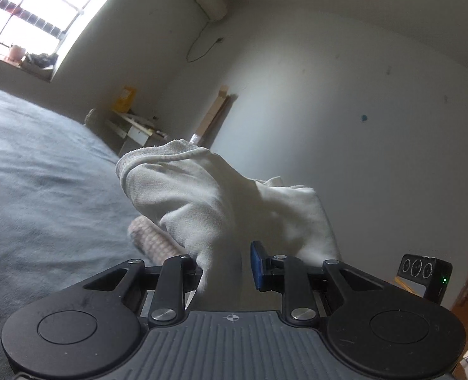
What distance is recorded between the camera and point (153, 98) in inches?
89.91

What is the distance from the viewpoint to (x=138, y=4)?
1631 millimetres

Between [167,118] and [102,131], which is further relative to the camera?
[167,118]

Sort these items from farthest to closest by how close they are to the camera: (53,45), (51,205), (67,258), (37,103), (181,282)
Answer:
(53,45), (37,103), (51,205), (67,258), (181,282)

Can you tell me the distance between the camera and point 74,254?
32.7 centimetres

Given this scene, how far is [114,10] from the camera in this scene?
4.888 feet

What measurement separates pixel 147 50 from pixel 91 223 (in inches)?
86.43

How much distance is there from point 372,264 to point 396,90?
4.249 ft

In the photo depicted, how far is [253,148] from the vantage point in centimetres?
183.3

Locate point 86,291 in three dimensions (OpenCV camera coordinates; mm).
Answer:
(-50, 35, 65)

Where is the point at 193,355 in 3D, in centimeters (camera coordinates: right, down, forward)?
(-1.0, 4.1, 4.8)

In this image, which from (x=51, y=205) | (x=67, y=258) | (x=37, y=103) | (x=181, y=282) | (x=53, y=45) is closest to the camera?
(x=181, y=282)

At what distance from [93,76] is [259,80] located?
4.950 feet

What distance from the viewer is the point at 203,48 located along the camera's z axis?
229.7 centimetres

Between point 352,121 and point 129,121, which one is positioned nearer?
point 352,121

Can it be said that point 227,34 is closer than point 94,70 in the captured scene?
No

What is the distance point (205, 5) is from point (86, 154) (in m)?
2.255

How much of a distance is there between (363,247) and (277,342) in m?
1.589

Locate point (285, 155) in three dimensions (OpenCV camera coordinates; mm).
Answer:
(376, -249, 1708)

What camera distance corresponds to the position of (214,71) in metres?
2.167

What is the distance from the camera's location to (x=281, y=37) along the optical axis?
1.918 metres

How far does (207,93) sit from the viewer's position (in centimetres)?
214.0

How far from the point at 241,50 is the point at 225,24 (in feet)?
1.918
